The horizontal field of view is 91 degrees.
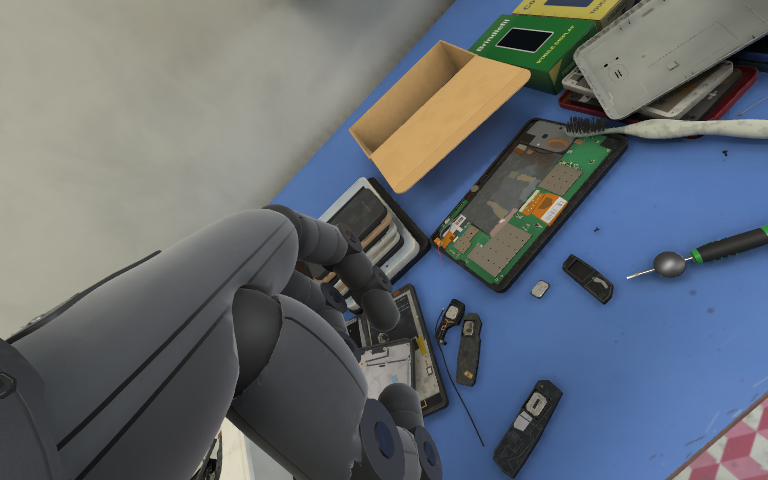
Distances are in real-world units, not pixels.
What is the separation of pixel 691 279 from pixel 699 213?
5.3cm

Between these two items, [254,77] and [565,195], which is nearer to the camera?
[565,195]

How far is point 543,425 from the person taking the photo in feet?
0.87

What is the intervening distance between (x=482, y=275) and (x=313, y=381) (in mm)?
289

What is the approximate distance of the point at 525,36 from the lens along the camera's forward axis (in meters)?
0.45

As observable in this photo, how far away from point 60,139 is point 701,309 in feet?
2.60

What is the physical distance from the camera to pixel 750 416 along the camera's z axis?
73.7 centimetres

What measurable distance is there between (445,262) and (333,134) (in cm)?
41.8

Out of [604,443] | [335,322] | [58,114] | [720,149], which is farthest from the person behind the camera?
[58,114]

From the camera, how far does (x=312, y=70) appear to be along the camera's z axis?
0.67 m

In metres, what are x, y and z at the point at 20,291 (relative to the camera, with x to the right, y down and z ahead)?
(-0.627, 0.089, 0.653)

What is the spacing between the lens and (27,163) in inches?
22.38

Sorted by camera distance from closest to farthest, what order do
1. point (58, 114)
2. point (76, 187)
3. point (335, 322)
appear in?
point (335, 322) → point (58, 114) → point (76, 187)

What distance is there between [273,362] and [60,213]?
742 millimetres

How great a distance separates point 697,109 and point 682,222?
0.336 ft

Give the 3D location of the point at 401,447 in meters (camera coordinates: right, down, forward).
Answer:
(0.005, 0.059, 0.108)

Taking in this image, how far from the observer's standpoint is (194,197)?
2.279 ft

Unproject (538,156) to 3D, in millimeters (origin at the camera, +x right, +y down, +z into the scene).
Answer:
(157, -85, 384)

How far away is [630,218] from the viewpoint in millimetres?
304

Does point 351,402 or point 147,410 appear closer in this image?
point 147,410

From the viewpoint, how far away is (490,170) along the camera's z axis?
41.4cm

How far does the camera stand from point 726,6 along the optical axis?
30.5 cm

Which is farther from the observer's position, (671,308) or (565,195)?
(565,195)
